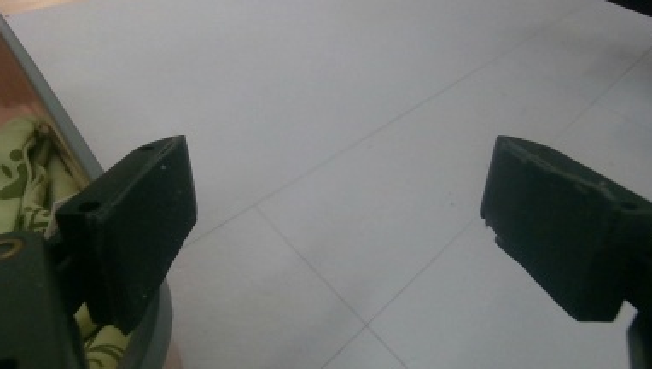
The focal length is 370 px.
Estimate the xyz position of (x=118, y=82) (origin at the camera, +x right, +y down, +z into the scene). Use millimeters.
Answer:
(-158, -77, 277)

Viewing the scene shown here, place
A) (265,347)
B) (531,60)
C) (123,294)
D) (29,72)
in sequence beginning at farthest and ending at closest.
(531,60)
(265,347)
(29,72)
(123,294)

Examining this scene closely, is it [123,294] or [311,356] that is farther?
[311,356]

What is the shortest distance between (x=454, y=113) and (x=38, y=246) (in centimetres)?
29.4

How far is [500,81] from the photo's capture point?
343 millimetres

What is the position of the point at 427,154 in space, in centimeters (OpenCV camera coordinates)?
(7.2, -2.1, 26.7)

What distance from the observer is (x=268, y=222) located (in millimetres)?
212

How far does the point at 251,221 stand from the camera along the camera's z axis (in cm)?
21.2

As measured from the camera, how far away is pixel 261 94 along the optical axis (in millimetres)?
287

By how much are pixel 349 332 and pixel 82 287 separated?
0.135 meters

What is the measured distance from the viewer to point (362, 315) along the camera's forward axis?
18.5 centimetres

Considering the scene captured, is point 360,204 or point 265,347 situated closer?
point 265,347

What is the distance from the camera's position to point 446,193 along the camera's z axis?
0.245 m

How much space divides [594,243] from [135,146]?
245 millimetres

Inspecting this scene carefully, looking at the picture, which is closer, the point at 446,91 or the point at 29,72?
the point at 29,72

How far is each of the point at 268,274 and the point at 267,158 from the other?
0.084m

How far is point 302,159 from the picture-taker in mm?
248

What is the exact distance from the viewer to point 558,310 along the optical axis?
0.659 feet

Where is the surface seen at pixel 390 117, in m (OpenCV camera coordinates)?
(0.049, -0.052, 0.289)

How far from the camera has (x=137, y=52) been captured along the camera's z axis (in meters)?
0.305

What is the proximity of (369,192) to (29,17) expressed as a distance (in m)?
0.338

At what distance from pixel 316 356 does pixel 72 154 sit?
12.9 centimetres

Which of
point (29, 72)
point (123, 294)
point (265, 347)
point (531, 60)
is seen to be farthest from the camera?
point (531, 60)
